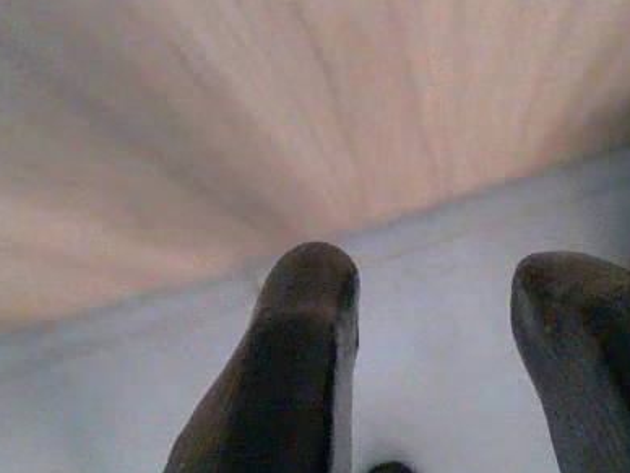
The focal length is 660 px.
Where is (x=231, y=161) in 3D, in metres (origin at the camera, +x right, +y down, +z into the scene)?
(-0.042, -0.038, 0.344)

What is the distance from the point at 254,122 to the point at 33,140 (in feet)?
0.30

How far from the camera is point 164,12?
0.682ft

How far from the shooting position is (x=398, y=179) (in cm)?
45.7

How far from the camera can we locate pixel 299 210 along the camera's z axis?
47.4 cm

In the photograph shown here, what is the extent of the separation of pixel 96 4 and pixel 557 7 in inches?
6.93

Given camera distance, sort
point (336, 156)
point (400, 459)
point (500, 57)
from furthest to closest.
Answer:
1. point (400, 459)
2. point (336, 156)
3. point (500, 57)

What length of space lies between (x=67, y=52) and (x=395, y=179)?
27.5 centimetres

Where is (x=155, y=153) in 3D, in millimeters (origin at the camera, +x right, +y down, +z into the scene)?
(-72, -38, 310)

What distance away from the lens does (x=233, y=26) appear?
0.22m

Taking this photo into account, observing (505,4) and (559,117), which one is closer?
(505,4)

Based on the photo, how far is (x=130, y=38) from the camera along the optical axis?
8.53 inches

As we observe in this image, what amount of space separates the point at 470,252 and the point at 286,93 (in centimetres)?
40.9

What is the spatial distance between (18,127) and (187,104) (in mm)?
62

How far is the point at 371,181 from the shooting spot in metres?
0.44

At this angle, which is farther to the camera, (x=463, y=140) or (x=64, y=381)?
(x=64, y=381)

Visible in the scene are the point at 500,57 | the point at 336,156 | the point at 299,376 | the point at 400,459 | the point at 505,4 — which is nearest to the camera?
the point at 299,376

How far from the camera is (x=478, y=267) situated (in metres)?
0.64

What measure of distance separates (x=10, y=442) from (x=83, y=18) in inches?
24.65

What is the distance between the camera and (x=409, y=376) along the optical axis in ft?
2.10

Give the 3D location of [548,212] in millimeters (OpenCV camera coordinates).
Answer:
(233, -24, 634)

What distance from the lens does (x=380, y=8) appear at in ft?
0.76
